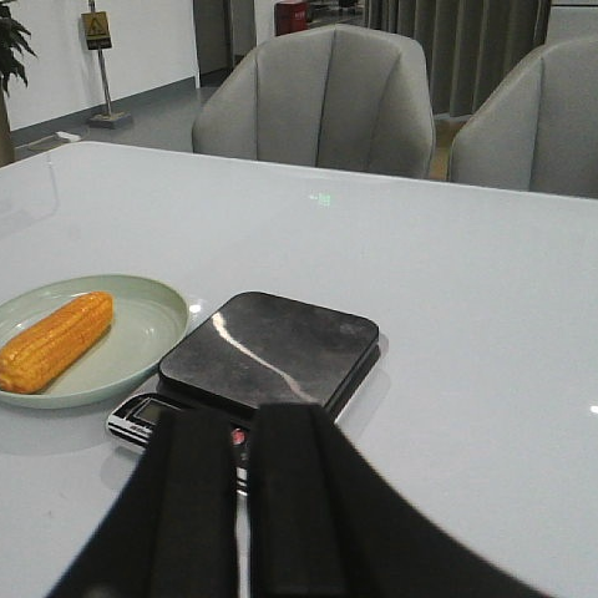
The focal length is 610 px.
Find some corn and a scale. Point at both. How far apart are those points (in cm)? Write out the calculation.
Corn: at (26, 364), depth ≈ 48.1 cm
Scale: at (268, 348), depth ≈ 47.5 cm
Difference across the image ≈ 18.9 cm
Depth difference = 48.1 − 47.5 = 0.6 cm
Distance = √(difference across the image² + depth difference²) = √(18.9² + 0.6²) = 18.9 cm
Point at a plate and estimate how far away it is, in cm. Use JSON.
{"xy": [151, 312], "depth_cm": 59.2}
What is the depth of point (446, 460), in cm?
41.4
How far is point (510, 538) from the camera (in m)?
0.357
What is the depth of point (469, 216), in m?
0.769
